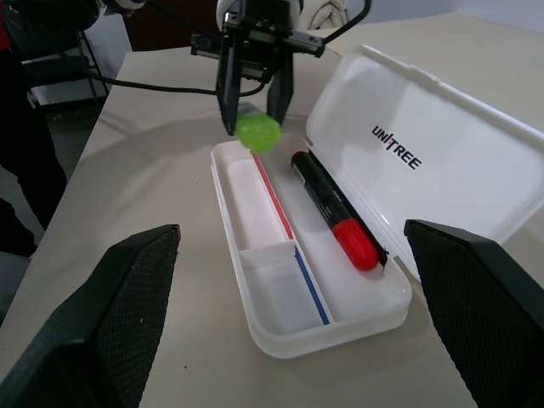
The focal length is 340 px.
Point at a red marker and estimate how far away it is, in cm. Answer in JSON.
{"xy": [355, 242], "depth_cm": 20.6}
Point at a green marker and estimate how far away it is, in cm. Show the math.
Position in the image: (257, 131)
Opposite edges: (237, 119), (277, 143)
Size in the image = sqrt((277 - 237)^2 + (143 - 119)^2) = 47 px
True size: about 3.4 cm
Distance = focal length * true size / size in the image = 340 * 3.4 / 47 = 24.6 cm
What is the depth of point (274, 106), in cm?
25.8
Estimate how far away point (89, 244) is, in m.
0.238
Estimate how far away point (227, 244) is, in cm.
23.4
